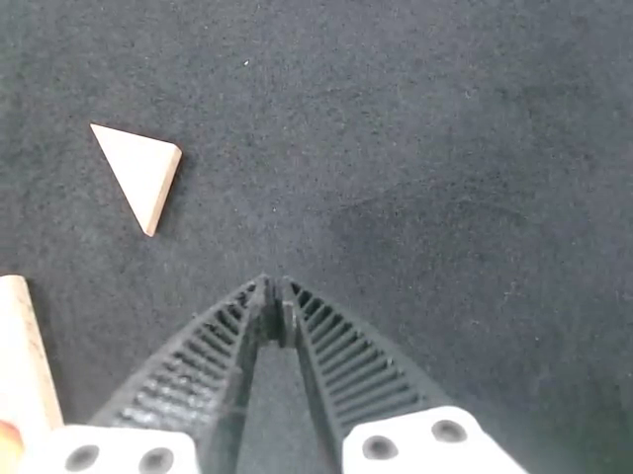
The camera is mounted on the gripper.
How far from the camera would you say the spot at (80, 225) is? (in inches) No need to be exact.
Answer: 7 in
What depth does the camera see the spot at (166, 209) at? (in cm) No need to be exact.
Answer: 17 cm
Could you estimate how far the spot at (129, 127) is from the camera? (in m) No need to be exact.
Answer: 0.18 m
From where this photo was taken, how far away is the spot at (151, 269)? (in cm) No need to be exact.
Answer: 17 cm
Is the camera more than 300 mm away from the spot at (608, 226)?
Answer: no
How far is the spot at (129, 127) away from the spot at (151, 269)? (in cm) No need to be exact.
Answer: 6 cm
